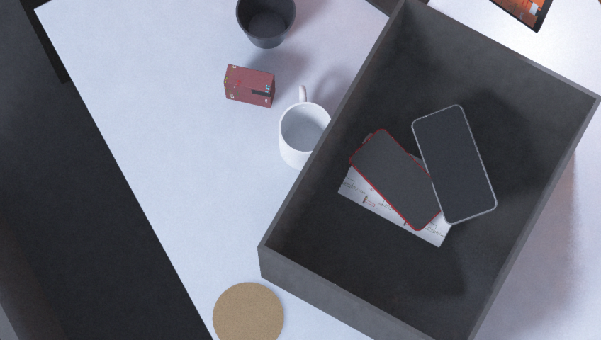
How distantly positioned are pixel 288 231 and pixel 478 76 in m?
0.349

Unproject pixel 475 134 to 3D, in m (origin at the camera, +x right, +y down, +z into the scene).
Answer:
(0.255, -0.052, 2.282)

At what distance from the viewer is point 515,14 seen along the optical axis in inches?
87.57

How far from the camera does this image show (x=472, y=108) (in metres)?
2.291

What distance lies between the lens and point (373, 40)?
2320 mm

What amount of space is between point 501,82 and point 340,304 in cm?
39.8

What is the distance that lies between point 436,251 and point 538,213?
0.246 meters

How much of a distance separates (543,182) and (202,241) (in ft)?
1.644

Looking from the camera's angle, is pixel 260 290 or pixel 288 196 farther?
pixel 260 290

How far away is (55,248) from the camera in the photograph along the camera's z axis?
2.921 metres

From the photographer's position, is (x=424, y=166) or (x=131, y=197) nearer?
(x=424, y=166)

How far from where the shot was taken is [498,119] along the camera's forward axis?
7.504 ft

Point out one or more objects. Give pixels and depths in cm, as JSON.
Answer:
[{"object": "phone", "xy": [397, 178], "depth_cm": 217.7}]

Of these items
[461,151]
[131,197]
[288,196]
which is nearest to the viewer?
[288,196]

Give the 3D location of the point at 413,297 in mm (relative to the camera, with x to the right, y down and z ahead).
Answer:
(161, 182, 2223)

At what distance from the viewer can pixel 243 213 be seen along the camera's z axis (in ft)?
7.402

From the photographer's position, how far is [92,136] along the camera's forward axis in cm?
297.4

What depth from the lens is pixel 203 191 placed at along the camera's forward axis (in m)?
2.264
